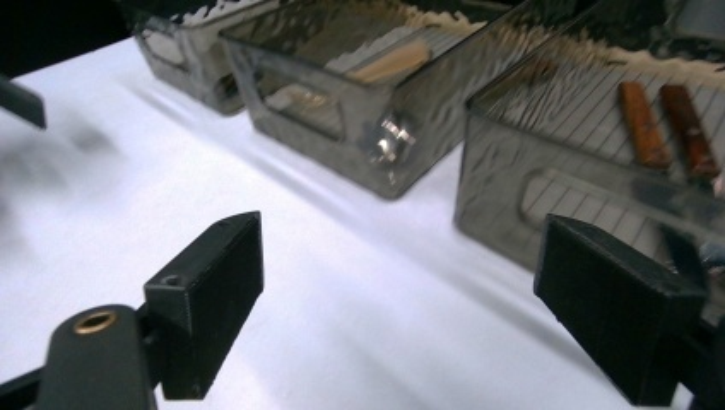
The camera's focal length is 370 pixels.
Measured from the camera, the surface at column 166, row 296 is 63 millimeters away.
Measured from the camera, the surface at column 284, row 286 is 195 millimeters away.
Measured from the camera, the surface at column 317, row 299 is 188 millimeters away.
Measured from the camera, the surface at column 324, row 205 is 233 millimeters away.
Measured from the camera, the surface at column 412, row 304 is 181 millimeters away.
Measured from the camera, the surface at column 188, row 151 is 292 millimeters away.
